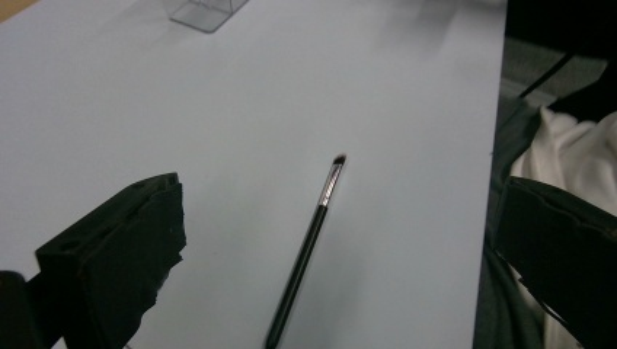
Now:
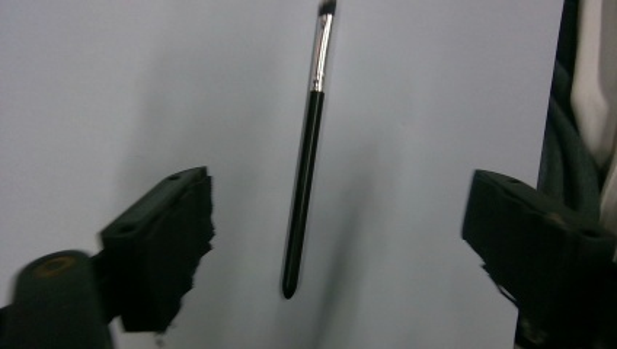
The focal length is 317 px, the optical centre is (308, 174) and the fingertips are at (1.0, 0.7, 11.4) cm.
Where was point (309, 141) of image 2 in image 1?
[310, 237]
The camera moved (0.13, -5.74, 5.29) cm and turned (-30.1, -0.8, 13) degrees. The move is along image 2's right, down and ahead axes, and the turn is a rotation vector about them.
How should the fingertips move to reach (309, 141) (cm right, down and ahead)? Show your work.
Match in image 1: (310, 237)
Lens distortion: small
Corrected for the turn = (310, 237) rotated by (30.1, 0.8, -13) degrees = (310, 64)
Parallax in y = 64 - 141 = -77 px
Pixels from centre = 64 - 174 = -110 px
Depth = (focal length · move down - pixels from centre · move ahead) / parallax = (317 · (-5.74) - (-110) · 5.29) / (-77) = (-1819.58 - (-581.9)) / (-77) = -1237.68 / (-77) = 16.1 cm
Right of the camera = (x - centre x) · depth / focal length = (309 - 308) · 16.1 / 317 = 0.1 cm
Down from the camera = (y - centre y) · depth / focal length = (141 - 174) · 16.1 / 317 = -1.7 cm
From the fingertips = (right, down, depth) - fingertips = (0.1, -1.7, 16.1) - (1.0, 0.7, 11.4) = (-0.9, -2.4, 4.7) cm
Between the fingers? no
